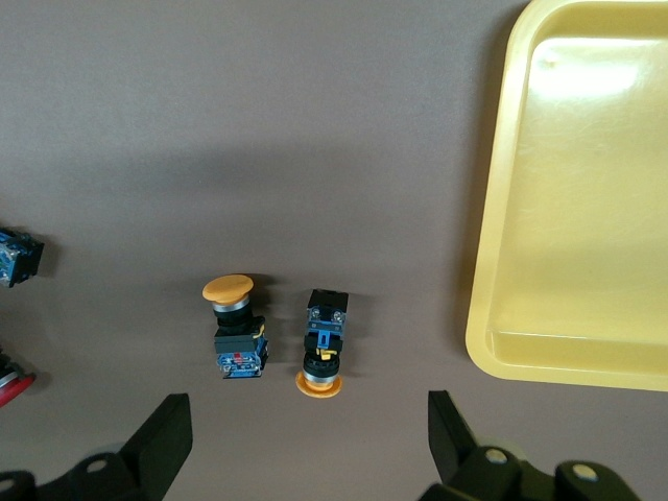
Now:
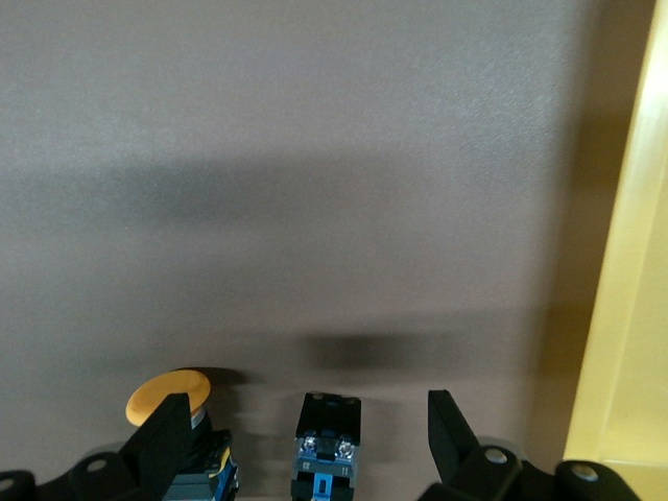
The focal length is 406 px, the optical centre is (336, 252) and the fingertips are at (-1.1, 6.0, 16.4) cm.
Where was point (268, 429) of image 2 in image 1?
[289, 315]
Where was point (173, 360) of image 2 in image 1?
[227, 269]
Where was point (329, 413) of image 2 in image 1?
[327, 298]
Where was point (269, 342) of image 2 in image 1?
[290, 257]
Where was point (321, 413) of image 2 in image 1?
[323, 298]
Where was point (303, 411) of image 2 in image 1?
[311, 298]
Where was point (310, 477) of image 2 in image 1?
[316, 334]
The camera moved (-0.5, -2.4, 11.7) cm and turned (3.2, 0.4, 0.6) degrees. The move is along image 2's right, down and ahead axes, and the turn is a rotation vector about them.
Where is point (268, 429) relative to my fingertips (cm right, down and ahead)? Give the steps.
Match in image 1: (289, 315)
Lens distortion: small
With the camera's turn undone = (289, 315) rotated by (-3.2, -0.4, -0.6) degrees = (286, 339)
Shift in y = 339 - 429 = -90 px
Pixels from centre = 339 - 252 = 87 px
Depth = (focal length * move down - pixels from centre * move ahead) / shift = (406 * (-2.4) - 87 * 11.7) / (-90) = (-974.4 - 1017.9) / (-90) = -1992.3 / (-90) = 22.1 cm
Right of the camera = (x - centre x) * depth / focal length = (268 - 336) * 22.1 / 406 = -3.7 cm
Down from the camera = (y - centre y) * depth / focal length = (429 - 252) * 22.1 / 406 = 9.6 cm
Offset = (right, down, depth) - fingertips = (-3.7, 9.6, 22.1) - (-1.1, 6.0, 16.4) = (-2.6, 3.6, 5.7) cm
Between the fingers? no
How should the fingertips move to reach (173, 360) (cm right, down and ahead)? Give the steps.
Match in image 1: (227, 269)
Lens distortion: small
With the camera's turn undone = (227, 269) rotated by (-3.2, -0.4, -0.6) degrees = (224, 293)
Shift in y = 293 - 360 = -67 px
Pixels from centre = 293 - 252 = 41 px
Depth = (focal length * move down - pixels from centre * move ahead) / shift = (406 * (-2.4) - 41 * 11.7) / (-67) = (-974.4 - 479.7) / (-67) = -1454.1 / (-67) = 21.7 cm
Right of the camera = (x - centre x) * depth / focal length = (173 - 336) * 21.7 / 406 = -8.7 cm
Down from the camera = (y - centre y) * depth / focal length = (360 - 252) * 21.7 / 406 = 5.8 cm
Offset = (right, down, depth) - fingertips = (-8.7, 5.8, 21.7) - (-1.1, 6.0, 16.4) = (-7.6, -0.2, 5.3) cm
Between the fingers? no
